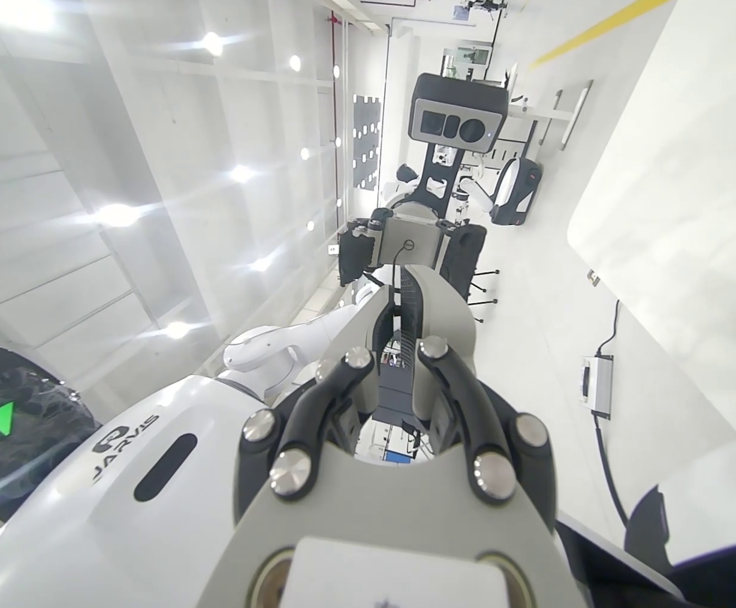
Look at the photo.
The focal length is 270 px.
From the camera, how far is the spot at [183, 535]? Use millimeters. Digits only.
312
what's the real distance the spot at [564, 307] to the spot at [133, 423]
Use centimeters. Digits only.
214.6
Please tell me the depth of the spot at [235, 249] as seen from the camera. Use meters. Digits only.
5.791
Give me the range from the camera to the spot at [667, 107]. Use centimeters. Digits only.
30.5
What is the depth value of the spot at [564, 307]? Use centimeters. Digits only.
172.9
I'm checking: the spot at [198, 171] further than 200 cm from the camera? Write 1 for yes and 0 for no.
1
